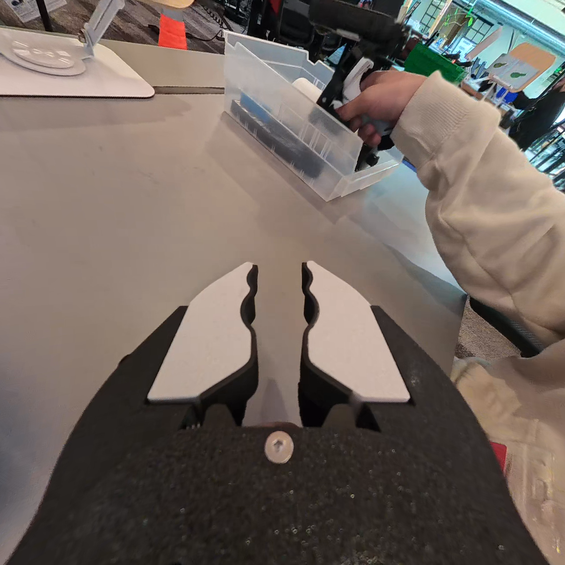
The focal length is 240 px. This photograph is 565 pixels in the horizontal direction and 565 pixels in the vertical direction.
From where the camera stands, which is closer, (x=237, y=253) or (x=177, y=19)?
(x=237, y=253)

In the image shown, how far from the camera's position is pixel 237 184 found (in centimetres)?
32.7

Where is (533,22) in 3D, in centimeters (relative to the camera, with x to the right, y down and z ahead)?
(405.9, -419.2, 382.6)

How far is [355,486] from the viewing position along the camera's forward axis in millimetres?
44

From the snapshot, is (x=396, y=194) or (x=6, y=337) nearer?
(x=6, y=337)

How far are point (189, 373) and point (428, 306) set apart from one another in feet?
1.119

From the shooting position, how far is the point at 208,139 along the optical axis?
0.364 m

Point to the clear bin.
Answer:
(305, 128)

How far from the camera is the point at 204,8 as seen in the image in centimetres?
337.2

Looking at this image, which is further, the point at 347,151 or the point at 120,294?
the point at 347,151

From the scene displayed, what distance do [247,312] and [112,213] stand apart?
21.7cm

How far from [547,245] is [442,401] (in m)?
0.311

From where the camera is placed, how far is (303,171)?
382 millimetres

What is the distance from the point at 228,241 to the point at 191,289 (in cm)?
7.4

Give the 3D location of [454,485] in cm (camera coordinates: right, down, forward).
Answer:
(3.4, 4.0, 4.7)

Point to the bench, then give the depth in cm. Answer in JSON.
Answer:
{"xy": [122, 214], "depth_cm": 23.5}

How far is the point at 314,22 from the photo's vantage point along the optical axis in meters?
0.306

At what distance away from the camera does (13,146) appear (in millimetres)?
234

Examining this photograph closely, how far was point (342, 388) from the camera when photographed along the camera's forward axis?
0.210 ft
